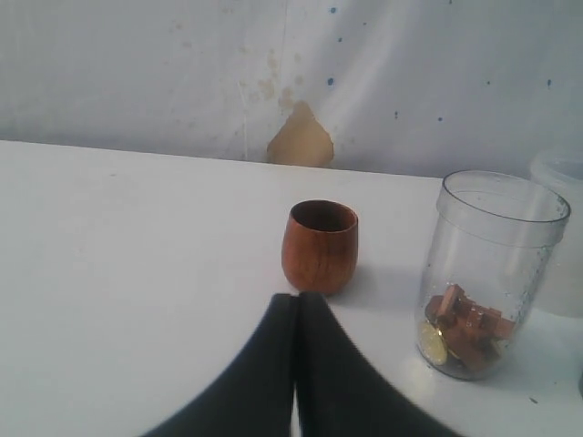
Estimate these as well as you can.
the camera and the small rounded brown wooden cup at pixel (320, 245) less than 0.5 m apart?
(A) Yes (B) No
A
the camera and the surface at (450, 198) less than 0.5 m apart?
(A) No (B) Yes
B
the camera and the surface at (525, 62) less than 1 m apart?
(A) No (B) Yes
B
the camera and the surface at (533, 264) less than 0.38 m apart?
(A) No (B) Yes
B
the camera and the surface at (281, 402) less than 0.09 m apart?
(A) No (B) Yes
B
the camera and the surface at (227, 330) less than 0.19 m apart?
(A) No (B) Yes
A
